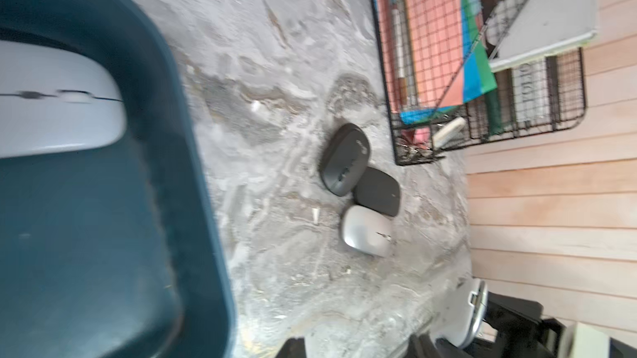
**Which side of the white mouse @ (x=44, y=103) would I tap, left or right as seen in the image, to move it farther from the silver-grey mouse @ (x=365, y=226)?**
right

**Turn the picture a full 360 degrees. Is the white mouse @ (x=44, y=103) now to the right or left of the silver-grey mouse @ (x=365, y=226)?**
left

